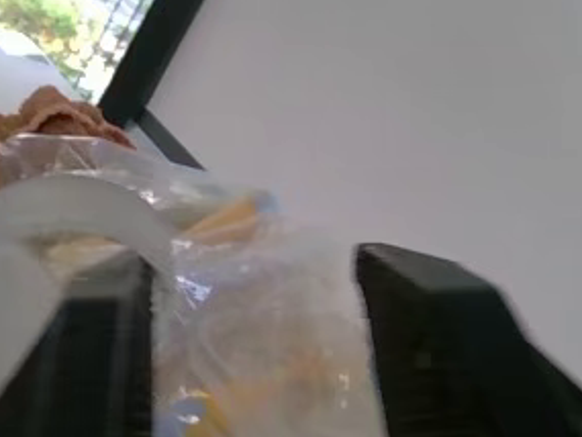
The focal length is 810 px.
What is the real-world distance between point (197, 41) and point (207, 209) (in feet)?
1.16

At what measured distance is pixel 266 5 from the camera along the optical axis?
0.85 meters

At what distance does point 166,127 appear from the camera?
0.90 m

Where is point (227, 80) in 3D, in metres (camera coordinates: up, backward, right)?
(0.145, -0.861, -0.068)

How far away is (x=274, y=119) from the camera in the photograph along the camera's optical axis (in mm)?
823

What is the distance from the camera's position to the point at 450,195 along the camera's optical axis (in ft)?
2.34

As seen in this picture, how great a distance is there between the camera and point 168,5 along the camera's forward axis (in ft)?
2.91

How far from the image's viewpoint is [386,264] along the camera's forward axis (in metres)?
0.09

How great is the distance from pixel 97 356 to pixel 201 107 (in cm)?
81.9

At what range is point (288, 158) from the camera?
2.657 ft

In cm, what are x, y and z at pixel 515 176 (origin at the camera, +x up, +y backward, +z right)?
(3.3, -68.6, 17.6)

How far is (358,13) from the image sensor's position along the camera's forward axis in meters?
0.79

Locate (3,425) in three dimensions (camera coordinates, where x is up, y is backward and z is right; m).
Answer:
(-0.018, -0.066, -0.024)

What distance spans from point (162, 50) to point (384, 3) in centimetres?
26.1

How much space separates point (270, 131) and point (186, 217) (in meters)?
0.27

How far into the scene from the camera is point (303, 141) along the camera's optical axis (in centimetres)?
80.3
